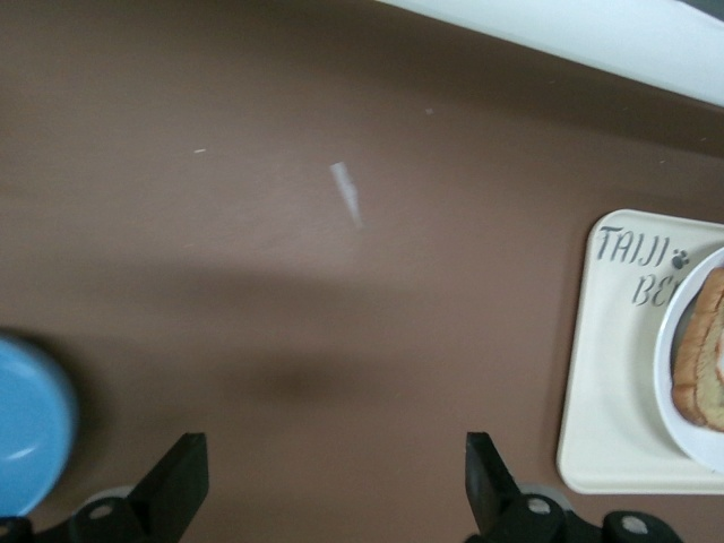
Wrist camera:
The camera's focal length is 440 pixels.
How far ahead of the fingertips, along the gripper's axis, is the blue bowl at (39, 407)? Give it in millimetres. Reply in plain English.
In the pointing direction, the distance still to close between the jaws and the blue bowl at (39, 407) is 133 millimetres.
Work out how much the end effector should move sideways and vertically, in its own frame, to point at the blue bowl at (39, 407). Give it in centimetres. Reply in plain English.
Aligning the claw with the blue bowl at (39, 407) in the gripper's frame takes 21.6 centimetres to the left and 4.1 centimetres down.
